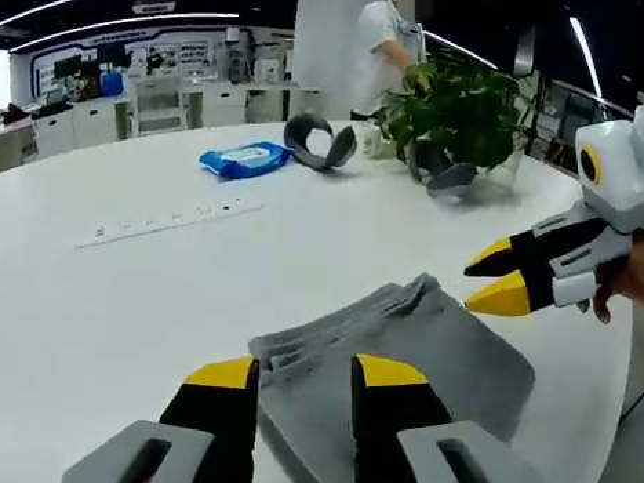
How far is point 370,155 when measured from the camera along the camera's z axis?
729 millimetres

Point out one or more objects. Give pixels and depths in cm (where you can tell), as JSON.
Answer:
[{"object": "white table", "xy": [93, 304], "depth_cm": 23.0}, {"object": "person", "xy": [385, 48], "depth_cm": 117.1}, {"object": "grey towel", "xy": [403, 352]}, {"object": "white power strip", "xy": [168, 221], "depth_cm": 37.8}, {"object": "potted plant", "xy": [458, 111], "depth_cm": 53.3}, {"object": "blue wipes pack", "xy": [244, 158], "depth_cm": 55.8}]

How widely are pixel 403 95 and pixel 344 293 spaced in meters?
0.578

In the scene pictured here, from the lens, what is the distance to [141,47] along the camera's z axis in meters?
3.882

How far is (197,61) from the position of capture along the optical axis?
4645 mm

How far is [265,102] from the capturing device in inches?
147.55

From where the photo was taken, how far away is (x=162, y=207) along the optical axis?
1.346 feet

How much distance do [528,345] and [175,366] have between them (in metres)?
0.347

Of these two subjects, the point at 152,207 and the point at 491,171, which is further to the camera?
the point at 491,171

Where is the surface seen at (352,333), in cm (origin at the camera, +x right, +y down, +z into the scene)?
(2.5, 7.5, 22.9)

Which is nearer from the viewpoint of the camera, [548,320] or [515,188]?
[548,320]

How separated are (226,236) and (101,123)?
242.4cm

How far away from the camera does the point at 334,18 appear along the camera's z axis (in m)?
2.541

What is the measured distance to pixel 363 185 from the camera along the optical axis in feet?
1.847

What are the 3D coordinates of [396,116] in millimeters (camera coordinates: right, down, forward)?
(182, -300, 647)

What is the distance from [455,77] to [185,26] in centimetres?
605.9

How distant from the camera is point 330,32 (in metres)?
2.652
